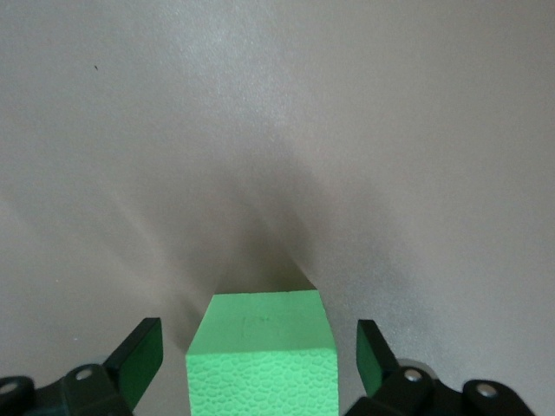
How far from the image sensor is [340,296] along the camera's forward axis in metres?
0.192

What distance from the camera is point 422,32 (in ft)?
0.560

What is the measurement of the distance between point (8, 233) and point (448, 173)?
0.242 m

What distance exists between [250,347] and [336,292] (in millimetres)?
73

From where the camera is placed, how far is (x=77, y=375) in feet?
0.340

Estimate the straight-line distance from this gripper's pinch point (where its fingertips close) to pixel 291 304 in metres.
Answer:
0.023

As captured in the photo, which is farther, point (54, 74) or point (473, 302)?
point (473, 302)

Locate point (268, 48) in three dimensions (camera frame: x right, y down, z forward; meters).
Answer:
(-0.006, -0.083, 0.170)

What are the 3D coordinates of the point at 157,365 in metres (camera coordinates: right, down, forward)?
(-0.054, 0.068, 0.147)

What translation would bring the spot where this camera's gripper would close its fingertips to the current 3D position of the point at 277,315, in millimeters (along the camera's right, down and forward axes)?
(9, -13, -3)

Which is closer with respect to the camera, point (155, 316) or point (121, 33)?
point (121, 33)

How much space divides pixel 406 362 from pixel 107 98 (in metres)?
0.215

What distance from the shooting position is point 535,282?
0.194m

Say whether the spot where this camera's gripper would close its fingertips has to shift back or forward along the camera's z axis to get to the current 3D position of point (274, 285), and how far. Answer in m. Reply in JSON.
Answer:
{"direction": "forward", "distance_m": 0.026}

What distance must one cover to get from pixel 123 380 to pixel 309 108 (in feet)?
0.476

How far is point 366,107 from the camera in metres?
0.176

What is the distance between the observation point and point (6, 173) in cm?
17.6

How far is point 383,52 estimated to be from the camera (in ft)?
0.563

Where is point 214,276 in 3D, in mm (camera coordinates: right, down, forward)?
(-37, 37, 188)

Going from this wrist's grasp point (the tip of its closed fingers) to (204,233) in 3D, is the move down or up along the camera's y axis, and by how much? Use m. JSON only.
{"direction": "up", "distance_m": 0.050}

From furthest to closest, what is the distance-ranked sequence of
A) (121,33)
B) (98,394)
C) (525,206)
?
(525,206), (121,33), (98,394)

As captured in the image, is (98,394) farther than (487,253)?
No

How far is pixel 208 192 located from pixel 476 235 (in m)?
0.151

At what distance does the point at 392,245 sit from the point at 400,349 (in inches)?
2.53

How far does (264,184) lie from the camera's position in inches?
7.11

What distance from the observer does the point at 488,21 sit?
0.171 meters

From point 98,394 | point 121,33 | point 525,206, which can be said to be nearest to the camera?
point 98,394
